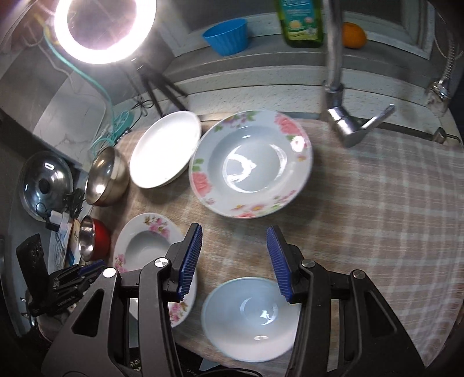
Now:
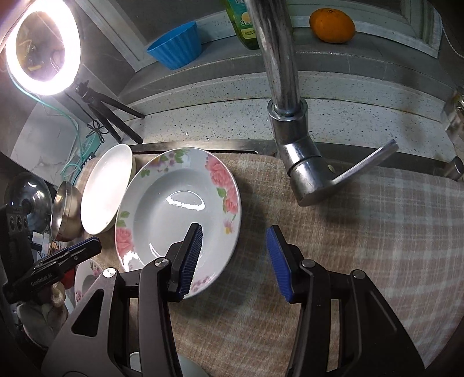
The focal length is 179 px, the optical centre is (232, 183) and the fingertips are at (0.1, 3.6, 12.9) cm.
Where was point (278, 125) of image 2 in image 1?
[326, 95]
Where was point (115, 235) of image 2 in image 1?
[191, 178]
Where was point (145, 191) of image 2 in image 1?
[218, 142]
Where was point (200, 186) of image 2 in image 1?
[268, 137]
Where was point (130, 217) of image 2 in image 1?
[204, 163]
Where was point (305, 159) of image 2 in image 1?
[343, 117]
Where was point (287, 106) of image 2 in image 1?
[335, 83]
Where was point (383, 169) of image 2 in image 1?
[389, 131]
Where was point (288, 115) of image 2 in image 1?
[334, 90]
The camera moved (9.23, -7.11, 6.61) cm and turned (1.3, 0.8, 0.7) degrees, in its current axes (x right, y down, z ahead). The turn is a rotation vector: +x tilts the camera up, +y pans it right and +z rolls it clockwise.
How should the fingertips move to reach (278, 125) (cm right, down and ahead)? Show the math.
Same point in image 1: (326, 95)
Lens distortion: too large to triangulate
Estimated depth ~ 14.6 cm
Right of the camera ~ 4.0 cm
Down from the camera ~ -5.0 cm
Offset = (right, down, depth) - fingertips = (4.0, -5.0, 14.6) - (0.1, 3.6, 12.9) = (3.9, -8.6, 1.7) cm
Would closing now pinch that exact spot? no
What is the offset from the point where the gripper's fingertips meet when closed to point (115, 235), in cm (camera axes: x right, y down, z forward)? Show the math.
Same point in image 1: (191, 178)
Lens distortion: too large to triangulate
Estimated depth ~ 19.7 cm
Right of the camera ~ -15.9 cm
Down from the camera ~ 7.1 cm
Offset = (right, down, depth) - fingertips = (-15.9, 7.1, 19.7) - (0.1, 3.6, 12.9) = (-16.0, 3.5, 6.8) cm
Would closing now pinch that exact spot? no
